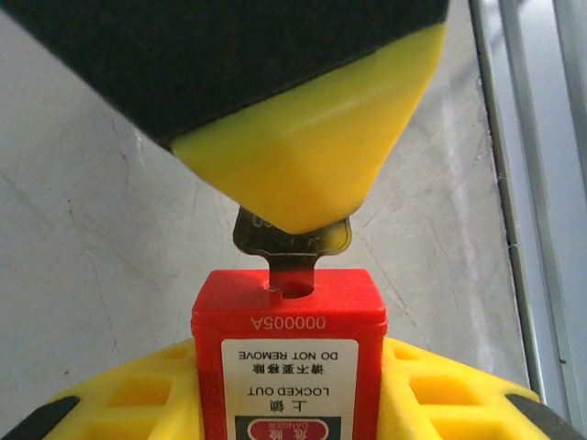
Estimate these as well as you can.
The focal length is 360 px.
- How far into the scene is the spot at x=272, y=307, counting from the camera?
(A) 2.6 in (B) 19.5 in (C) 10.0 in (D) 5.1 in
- (A) 2.6 in
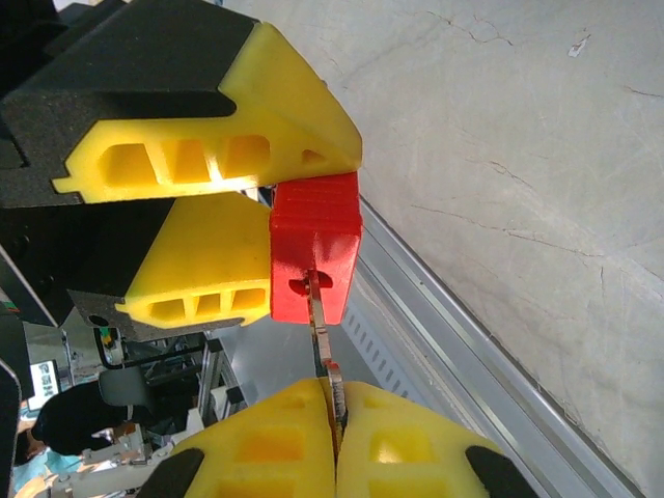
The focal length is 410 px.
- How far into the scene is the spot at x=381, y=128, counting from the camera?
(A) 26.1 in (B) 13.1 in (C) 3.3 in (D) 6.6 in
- (B) 13.1 in
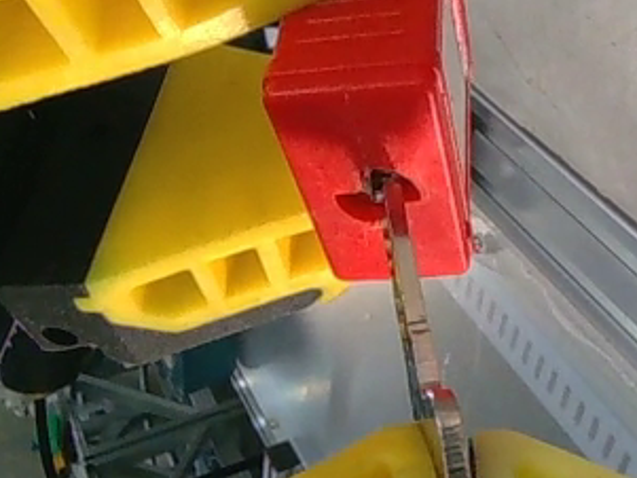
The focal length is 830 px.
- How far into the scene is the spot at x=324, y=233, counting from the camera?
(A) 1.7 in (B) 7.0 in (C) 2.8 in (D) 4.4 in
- (D) 4.4 in
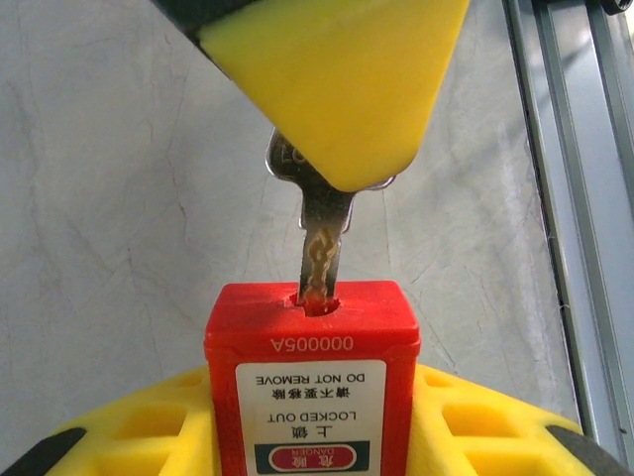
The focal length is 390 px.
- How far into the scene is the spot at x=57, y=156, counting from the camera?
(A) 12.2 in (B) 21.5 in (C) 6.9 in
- (A) 12.2 in
